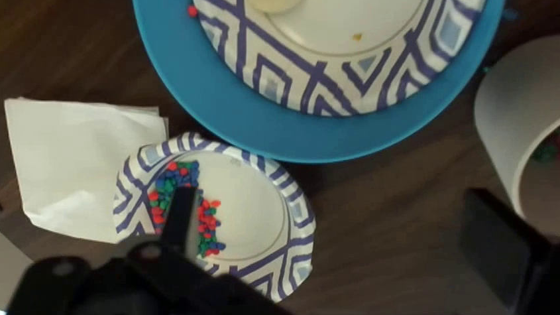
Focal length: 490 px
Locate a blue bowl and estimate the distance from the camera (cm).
(x=324, y=138), 27 centimetres

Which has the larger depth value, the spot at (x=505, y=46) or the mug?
spot at (x=505, y=46)

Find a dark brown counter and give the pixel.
(x=26, y=33)

